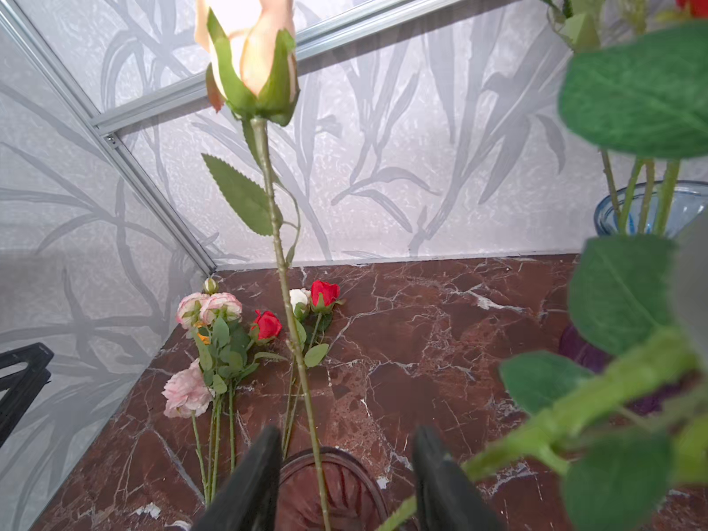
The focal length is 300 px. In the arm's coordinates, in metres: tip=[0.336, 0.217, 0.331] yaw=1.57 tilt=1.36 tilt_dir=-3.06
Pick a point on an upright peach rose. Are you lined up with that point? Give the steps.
Upright peach rose: at (251, 50)
Spot straight below the gripper: below the image
Offset right in the image ≈ -0.006 m
Offset up in the image ≈ 0.110 m
Image right, in the arm's axes = (cos(yaw), sin(yaw)) = (cos(1.57), sin(1.57)) = (0.001, 1.000)
Image up, in the arm's axes = (-sin(yaw), cos(yaw)) = (-1.000, 0.001)
Move = offset right * image right + offset up * image up = -0.006 * (0.001, 1.000) + 0.110 * (-1.000, 0.001) = (-0.110, -0.006) m
New position = tip + move = (0.336, 0.217) + (-0.110, -0.006) = (0.226, 0.211) m
Distance to move = sqrt((-0.110)^2 + (-0.006)^2) = 0.110 m
Lined up (within 0.02 m)? 0.110 >= 0.02, so no
